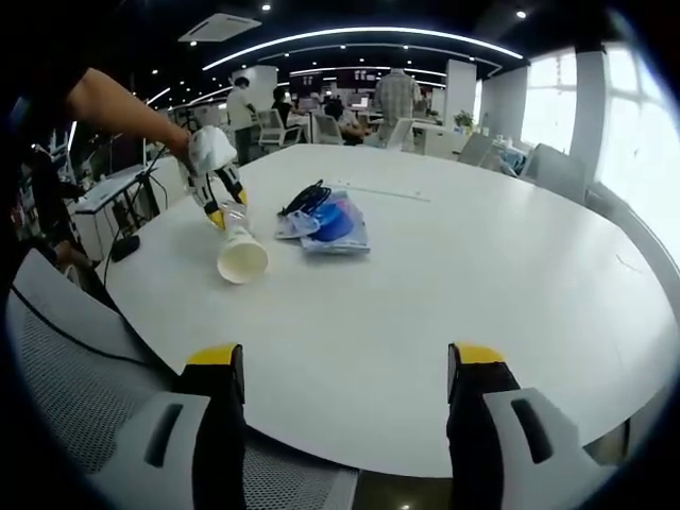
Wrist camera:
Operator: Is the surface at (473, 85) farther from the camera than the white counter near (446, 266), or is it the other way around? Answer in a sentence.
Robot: The more distant is the surface at (473, 85).
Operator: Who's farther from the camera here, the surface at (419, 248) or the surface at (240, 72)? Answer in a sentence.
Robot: The surface at (240, 72) is further away.
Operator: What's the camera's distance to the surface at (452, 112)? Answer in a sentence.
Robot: I'd say 13.3 feet.
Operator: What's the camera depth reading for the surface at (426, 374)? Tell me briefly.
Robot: Maybe 0.7 feet.
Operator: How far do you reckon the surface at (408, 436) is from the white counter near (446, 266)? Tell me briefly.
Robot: Around 0.9 feet, point to point.
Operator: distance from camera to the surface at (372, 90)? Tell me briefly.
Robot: Somewhere near 8.4 feet.
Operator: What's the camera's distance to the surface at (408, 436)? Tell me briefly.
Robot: Close to 0.5 feet.
